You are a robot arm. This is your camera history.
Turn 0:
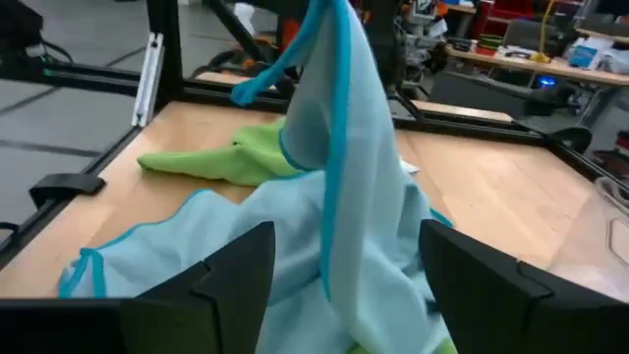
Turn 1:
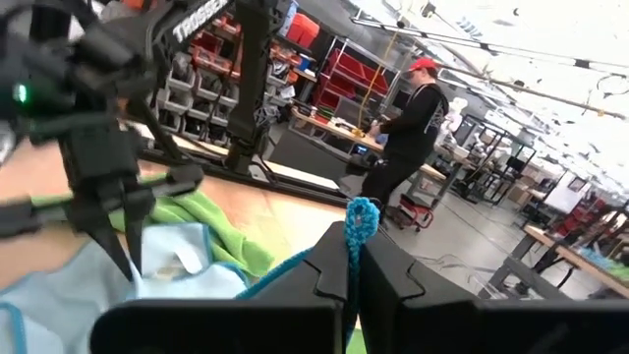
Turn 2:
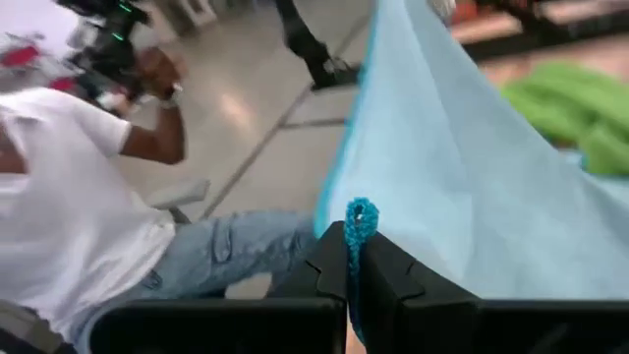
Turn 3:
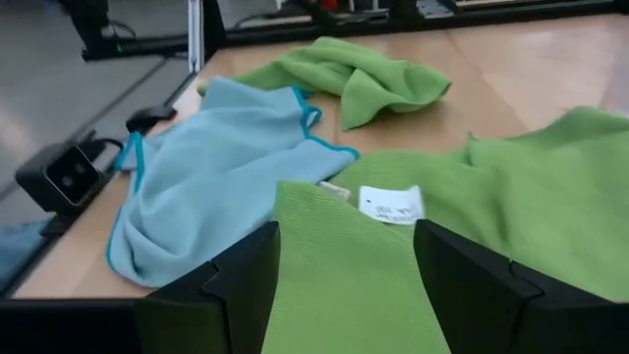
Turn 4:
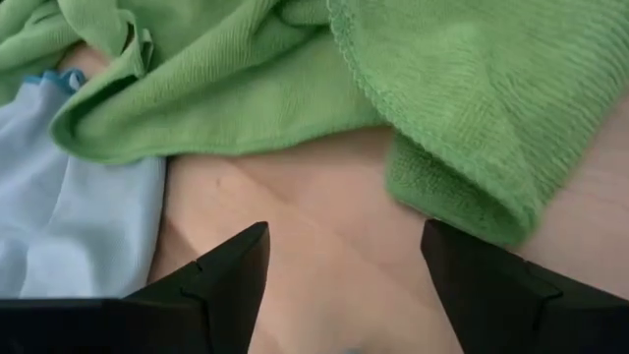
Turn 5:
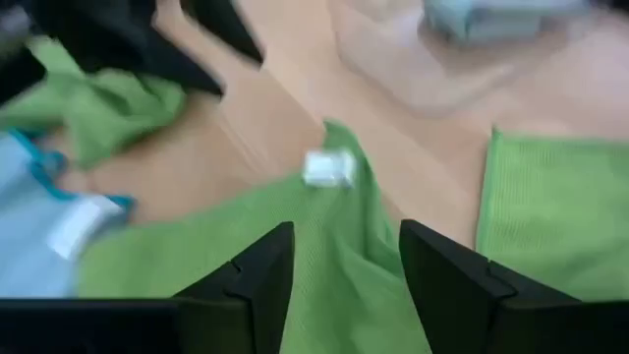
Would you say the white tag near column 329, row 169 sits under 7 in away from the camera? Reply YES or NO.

NO

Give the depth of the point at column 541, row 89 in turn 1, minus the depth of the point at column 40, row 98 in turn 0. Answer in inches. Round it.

99 in

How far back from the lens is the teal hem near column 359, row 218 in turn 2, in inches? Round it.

4 in

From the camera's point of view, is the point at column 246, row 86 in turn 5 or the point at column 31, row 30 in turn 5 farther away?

the point at column 246, row 86 in turn 5

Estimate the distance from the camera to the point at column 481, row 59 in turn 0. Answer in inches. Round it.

82 in

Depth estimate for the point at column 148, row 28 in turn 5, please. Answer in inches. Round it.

6 in

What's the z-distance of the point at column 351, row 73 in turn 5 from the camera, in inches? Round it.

12 in

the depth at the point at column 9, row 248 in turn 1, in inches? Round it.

13 in

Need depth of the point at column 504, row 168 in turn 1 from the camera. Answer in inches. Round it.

203 in

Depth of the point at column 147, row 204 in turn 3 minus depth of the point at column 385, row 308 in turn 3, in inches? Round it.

2 in

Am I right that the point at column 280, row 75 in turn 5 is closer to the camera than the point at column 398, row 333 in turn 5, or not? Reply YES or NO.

NO

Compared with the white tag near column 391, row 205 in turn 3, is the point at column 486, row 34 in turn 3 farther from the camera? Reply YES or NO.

YES

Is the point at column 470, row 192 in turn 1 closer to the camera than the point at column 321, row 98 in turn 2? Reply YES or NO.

NO

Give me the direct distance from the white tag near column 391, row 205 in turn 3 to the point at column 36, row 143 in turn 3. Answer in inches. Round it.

106 in

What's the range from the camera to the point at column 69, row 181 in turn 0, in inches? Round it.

13 in

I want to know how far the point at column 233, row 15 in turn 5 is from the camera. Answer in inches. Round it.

6 in

